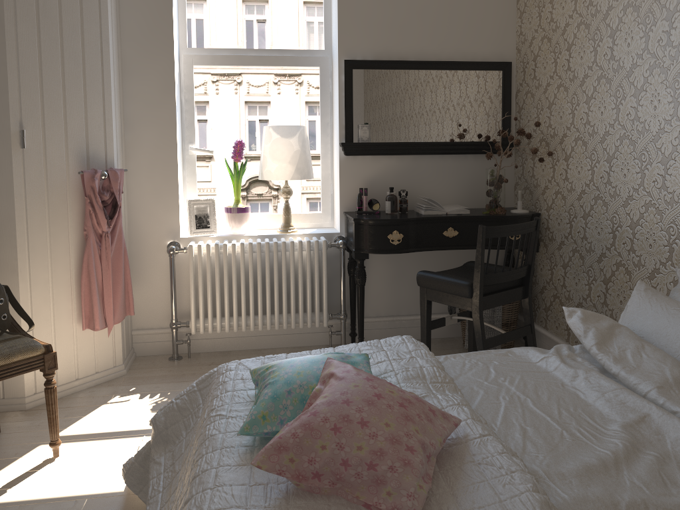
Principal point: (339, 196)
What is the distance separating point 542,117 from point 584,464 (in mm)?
2380

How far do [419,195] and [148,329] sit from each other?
5.90ft

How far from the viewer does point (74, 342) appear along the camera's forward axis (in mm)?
2951

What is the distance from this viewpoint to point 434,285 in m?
2.85

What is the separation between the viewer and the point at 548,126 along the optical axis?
328cm

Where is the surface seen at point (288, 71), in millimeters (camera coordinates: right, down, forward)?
(-326, -790, 3714)

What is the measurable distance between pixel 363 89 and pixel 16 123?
6.09ft

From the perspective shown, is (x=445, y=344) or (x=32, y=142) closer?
(x=32, y=142)

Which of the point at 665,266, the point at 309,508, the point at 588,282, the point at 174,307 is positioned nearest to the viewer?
the point at 309,508

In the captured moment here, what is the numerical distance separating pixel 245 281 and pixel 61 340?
101 centimetres

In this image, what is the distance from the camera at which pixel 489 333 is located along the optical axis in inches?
133

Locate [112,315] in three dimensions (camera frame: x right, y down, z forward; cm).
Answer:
(-118, 62, 303)

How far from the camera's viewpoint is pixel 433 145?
3567mm

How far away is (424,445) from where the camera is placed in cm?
122

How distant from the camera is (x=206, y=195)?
370 centimetres

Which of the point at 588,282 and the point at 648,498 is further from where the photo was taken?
the point at 588,282

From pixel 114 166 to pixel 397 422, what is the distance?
2357mm

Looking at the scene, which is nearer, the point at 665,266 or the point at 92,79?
the point at 665,266

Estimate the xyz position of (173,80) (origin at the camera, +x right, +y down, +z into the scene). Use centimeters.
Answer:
(-96, -67, 337)

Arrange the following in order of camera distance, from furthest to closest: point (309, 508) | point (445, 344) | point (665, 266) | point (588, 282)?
point (445, 344) > point (588, 282) > point (665, 266) > point (309, 508)

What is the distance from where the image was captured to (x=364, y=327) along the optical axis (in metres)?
3.65

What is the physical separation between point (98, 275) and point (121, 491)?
3.92 ft

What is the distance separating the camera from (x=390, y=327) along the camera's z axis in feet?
12.0
